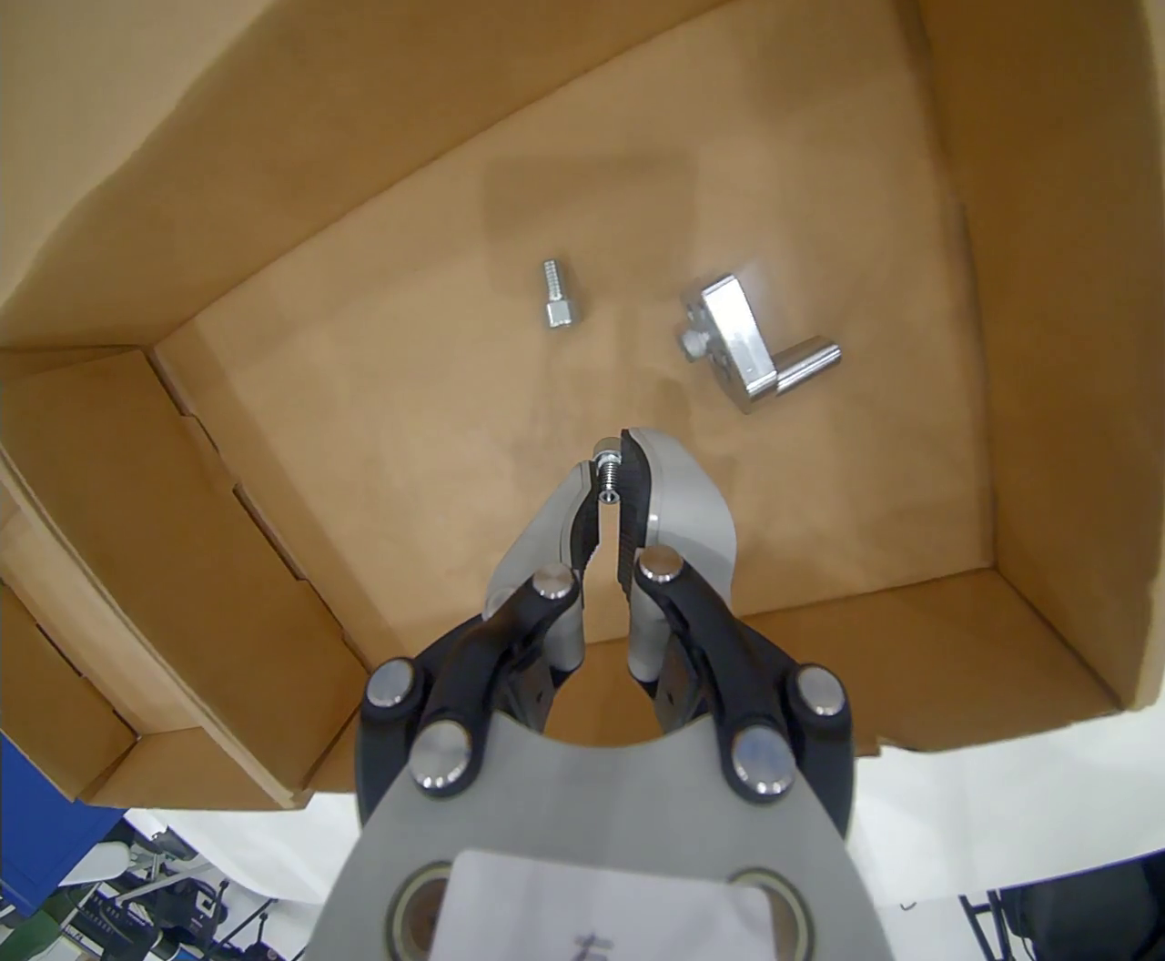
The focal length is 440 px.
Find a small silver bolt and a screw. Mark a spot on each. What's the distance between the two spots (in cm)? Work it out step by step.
Small silver bolt: pixel (608, 451), depth ≈ 12.5 cm
Screw: pixel (560, 308), depth ≈ 13.6 cm
Gap in the image plane ≈ 4.7 cm
Depth gap = 13.6 - 12.5 = 1.1 cm
Straight-line distance = √(gap in the image plane² + depth gap²) = √(4.7² + 1.1²) = 4.8 cm
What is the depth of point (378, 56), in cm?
9.2
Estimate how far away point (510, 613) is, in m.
0.081
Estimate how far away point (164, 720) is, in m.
0.309
